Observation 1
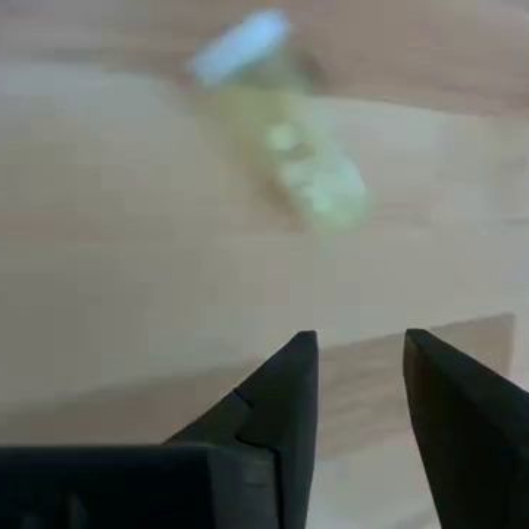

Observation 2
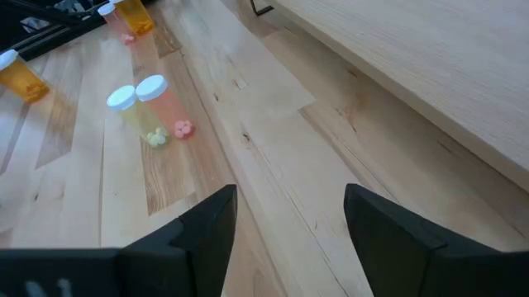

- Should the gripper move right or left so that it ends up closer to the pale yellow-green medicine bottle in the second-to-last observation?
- Left.
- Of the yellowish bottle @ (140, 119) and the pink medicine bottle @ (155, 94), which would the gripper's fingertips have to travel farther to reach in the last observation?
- The yellowish bottle.
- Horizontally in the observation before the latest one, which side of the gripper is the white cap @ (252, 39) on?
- Left.
